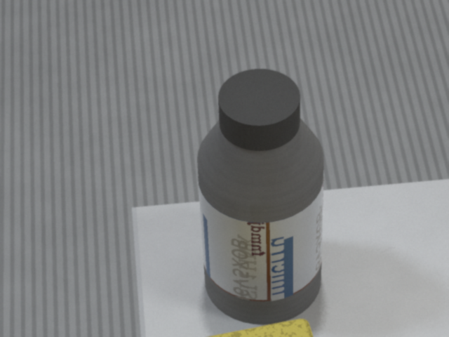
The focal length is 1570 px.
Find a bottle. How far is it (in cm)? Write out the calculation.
Pixel: (261, 201)
Opposite edges: (199, 196), (323, 196)
Size in pixels = 323 − 199 = 124 px
Actual size ≈ 4.7 cm
Depth = focal length × actual size ÷ size in pixels = 1570 × 4.7 ÷ 124 = 59.5 cm
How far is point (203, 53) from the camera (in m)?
1.828
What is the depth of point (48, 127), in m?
1.750
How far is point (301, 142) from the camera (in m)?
0.580
